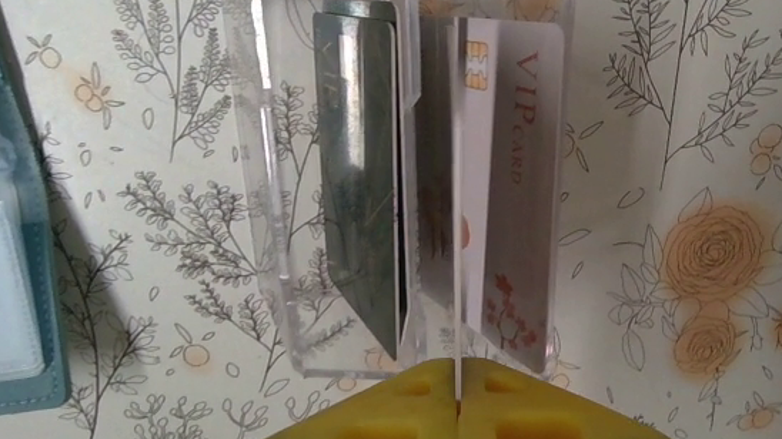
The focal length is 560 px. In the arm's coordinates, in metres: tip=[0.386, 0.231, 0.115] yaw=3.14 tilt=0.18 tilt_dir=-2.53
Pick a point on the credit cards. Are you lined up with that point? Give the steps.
Credit cards: at (510, 190)
Spot straight below the gripper: (424, 260)
Gap right in the image ~ 0.020 m
Gap up in the image ~ 0.017 m
Image right, in the arm's axes = (cos(yaw), sin(yaw)) = (cos(3.14), sin(3.14)) = (-1.000, 0.002)
Image up, in the arm's axes = (-sin(yaw), cos(yaw)) = (-0.002, -1.000)
Move = gap right * image right + gap up * image up = 0.020 * (-1.000, 0.002) + 0.017 * (-0.002, -1.000) = (-0.020, -0.017) m
New position = tip + move = (0.386, 0.231) + (-0.020, -0.017) = (0.366, 0.214) m
Length of the move = sqrt((-0.020)**2 + (-0.017)**2) = 0.026 m
Lined up (within 0.02 m)? 0.026 >= 0.02, so no
